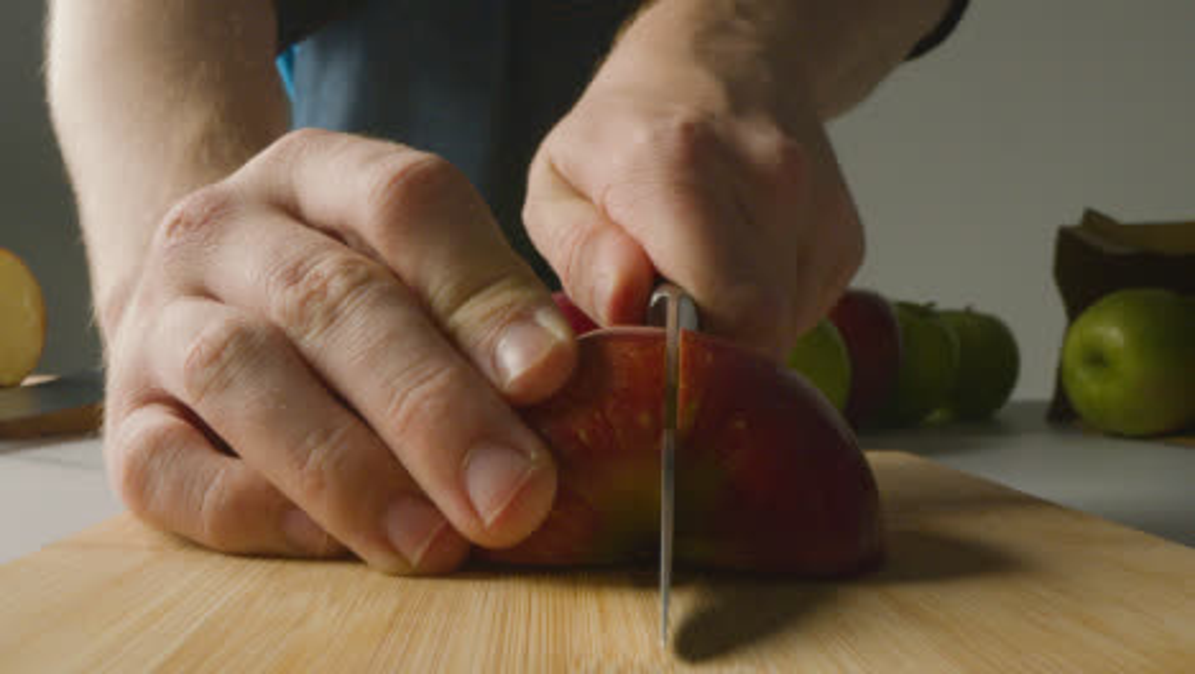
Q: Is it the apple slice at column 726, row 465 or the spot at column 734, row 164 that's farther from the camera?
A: The spot at column 734, row 164
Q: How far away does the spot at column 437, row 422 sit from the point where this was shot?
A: Roughly 31.2 cm
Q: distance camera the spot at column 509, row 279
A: Roughly 32.8 cm
